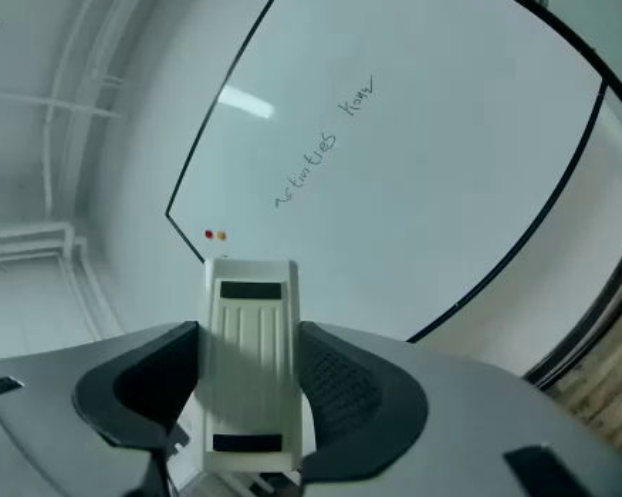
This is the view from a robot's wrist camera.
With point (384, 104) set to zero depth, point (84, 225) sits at 114.0 centimeters.
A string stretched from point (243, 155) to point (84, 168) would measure 237.6 centimeters.
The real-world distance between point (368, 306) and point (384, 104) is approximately 47.9 centimeters.
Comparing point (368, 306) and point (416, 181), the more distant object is point (368, 306).
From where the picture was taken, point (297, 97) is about 47.2 centimeters away.
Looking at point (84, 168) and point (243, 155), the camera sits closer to point (243, 155).
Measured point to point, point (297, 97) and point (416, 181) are 35.4 centimeters apart.
